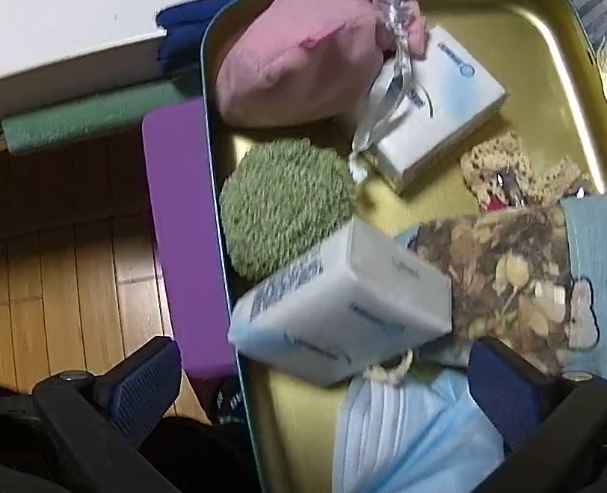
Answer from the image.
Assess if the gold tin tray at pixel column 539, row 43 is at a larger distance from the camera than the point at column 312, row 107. Yes.
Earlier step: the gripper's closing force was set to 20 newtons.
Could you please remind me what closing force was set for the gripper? The gripper's closing force was set to 20 newtons.
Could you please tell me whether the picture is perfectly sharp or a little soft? A little soft and grainy.
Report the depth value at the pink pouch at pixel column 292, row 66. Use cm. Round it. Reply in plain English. From the viewpoint of this photo, the pink pouch at pixel column 292, row 66 is 20 centimetres away.
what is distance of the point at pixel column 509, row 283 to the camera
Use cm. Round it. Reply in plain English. The point at pixel column 509, row 283 appears at a camera distance of 20 centimetres.
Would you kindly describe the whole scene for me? A gripper is held over a gold-coloured tray containing white packs, a fuzzy green item, a pink cloth item, a light blue face mask and a bag of dried plant-like pieces. To the left of the tray are a purple block and a wooden floor, with a white surface and a green item further up.
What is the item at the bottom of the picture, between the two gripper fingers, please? It looks like a light blue pleated face mask with a white ear loop.
